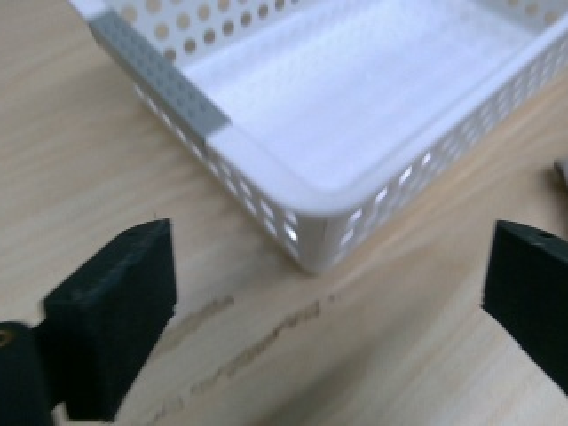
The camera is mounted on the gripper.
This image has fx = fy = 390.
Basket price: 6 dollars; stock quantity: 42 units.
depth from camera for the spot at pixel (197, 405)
~15.1 cm
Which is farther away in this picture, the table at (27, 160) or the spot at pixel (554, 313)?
The table at (27, 160)
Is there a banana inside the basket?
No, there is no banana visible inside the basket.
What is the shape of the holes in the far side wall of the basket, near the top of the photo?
Round
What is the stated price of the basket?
6 dollars
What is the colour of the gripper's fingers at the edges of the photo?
Black
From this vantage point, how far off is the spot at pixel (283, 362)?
~15.8 cm
